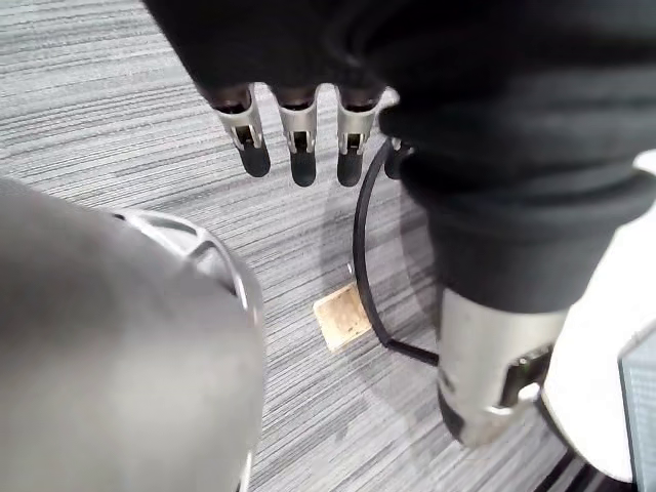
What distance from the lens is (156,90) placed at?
522 millimetres

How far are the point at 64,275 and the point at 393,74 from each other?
13.4 centimetres

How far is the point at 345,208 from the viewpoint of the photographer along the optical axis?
662 millimetres

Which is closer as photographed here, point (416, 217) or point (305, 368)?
point (305, 368)

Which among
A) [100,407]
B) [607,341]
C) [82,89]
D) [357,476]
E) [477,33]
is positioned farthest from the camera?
[357,476]

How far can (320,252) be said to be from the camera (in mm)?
637

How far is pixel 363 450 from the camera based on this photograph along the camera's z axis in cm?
68.3

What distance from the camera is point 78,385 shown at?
0.101m

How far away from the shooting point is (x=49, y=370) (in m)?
0.096

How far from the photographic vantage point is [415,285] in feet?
2.410

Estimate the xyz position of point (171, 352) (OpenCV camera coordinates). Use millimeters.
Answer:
(-74, 43, 139)

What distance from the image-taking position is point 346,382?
0.665m

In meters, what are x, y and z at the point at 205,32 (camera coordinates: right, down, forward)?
(-0.031, -0.053, 0.073)

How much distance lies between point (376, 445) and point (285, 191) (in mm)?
590

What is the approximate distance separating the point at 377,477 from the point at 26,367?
785 mm

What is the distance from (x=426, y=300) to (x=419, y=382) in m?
0.197

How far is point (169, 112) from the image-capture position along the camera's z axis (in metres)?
0.529

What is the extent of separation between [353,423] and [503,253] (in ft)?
2.328

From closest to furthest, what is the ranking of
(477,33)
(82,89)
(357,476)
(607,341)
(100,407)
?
(477,33)
(100,407)
(607,341)
(82,89)
(357,476)

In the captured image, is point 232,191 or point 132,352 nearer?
point 132,352

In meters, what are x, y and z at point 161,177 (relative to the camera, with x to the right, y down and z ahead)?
(-0.294, -0.131, 0.523)

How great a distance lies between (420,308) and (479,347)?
2.272 feet

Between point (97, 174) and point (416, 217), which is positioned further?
point (416, 217)
